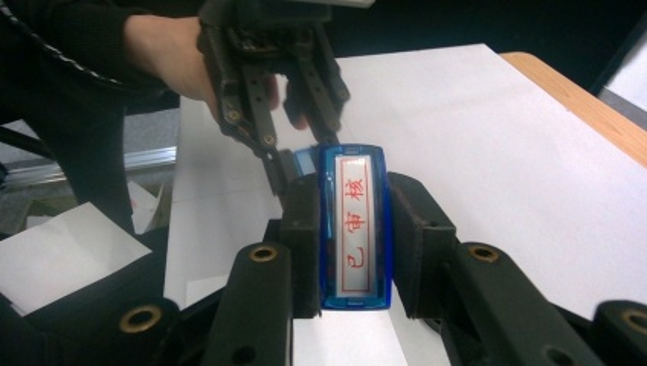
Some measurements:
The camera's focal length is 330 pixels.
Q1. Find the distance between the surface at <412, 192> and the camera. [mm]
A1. 91

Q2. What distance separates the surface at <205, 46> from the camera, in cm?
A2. 18.0

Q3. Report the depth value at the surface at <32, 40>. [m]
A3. 0.235

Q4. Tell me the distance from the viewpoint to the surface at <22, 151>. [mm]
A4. 1493

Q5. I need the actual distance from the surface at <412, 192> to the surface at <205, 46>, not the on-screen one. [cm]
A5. 14.8

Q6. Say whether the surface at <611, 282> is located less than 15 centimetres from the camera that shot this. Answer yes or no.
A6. no

